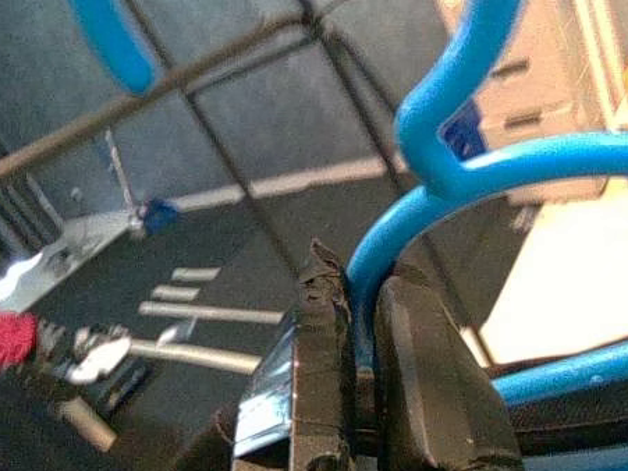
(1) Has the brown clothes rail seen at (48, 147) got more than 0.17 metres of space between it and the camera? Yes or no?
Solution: Yes
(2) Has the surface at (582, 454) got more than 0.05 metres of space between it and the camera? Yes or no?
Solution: Yes
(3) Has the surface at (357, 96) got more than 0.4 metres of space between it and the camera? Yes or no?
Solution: Yes
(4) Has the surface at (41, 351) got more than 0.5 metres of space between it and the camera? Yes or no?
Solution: Yes
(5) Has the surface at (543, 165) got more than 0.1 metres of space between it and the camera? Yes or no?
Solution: No
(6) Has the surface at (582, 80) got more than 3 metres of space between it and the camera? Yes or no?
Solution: No
